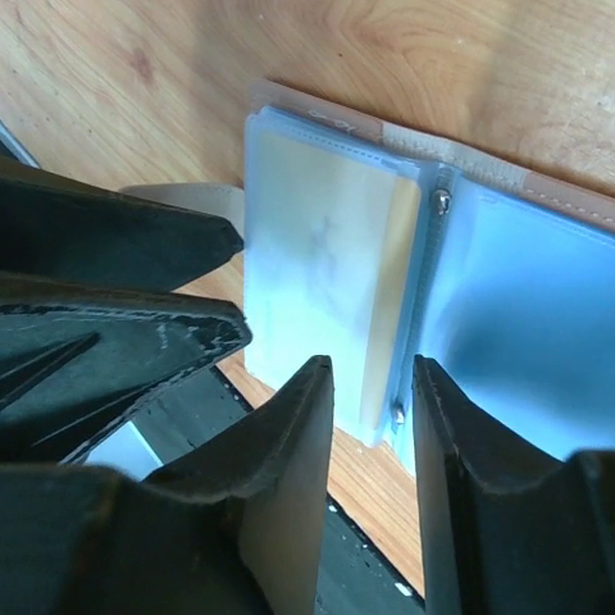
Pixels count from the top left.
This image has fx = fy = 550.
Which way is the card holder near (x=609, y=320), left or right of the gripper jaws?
right
